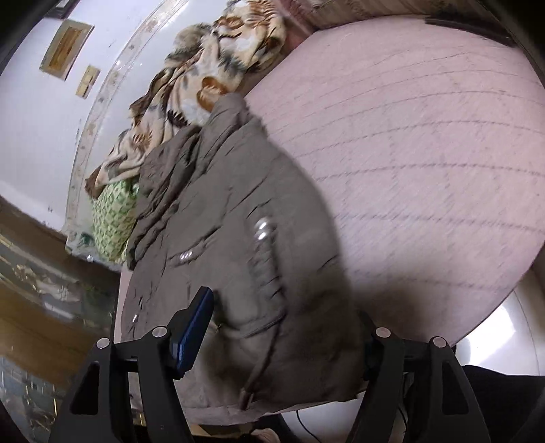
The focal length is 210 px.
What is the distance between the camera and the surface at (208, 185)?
253mm.
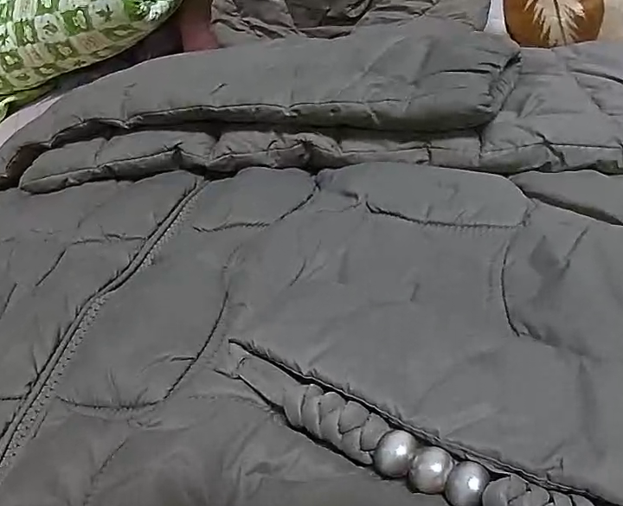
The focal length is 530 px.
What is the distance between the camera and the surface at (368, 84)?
269mm.
